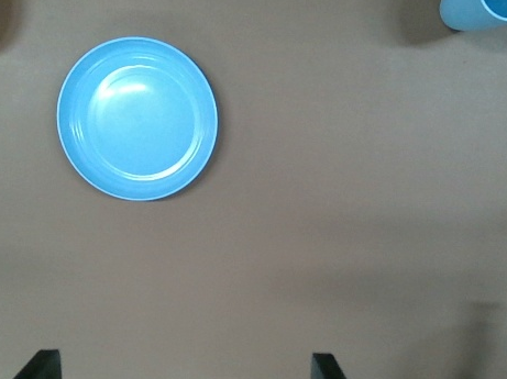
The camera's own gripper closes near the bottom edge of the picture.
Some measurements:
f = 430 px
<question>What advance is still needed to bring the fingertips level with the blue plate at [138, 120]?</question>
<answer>About 39.6 cm.</answer>
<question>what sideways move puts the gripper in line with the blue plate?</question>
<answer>8.8 cm left.</answer>
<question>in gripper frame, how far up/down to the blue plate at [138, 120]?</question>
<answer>12.7 cm up.</answer>
